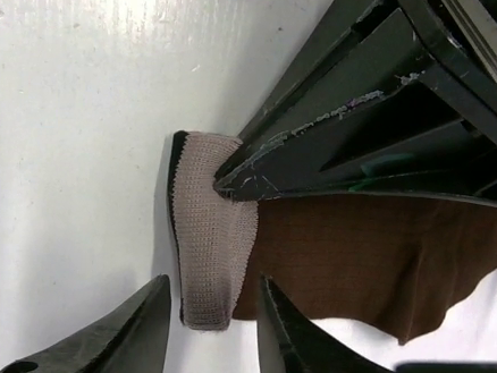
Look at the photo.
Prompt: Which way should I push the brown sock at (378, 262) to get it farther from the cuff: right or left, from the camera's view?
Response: right

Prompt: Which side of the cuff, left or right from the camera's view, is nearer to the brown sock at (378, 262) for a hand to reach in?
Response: right

